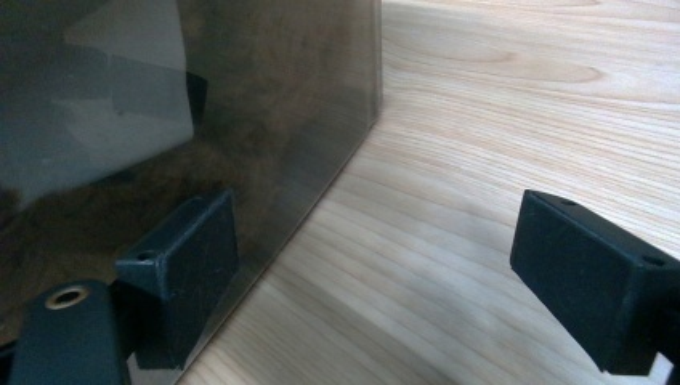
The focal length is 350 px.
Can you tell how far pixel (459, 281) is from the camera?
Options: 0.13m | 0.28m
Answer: 0.13m
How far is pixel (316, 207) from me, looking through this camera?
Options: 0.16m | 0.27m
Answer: 0.16m
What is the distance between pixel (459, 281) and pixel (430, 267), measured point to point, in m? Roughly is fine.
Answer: 0.01m.
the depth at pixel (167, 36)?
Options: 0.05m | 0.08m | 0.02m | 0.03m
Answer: 0.08m
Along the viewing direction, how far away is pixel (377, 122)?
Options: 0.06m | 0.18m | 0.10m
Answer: 0.18m
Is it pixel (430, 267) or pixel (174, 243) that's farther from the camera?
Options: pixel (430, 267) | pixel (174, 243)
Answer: pixel (430, 267)
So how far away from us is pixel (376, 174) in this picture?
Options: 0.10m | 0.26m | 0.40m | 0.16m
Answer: 0.16m
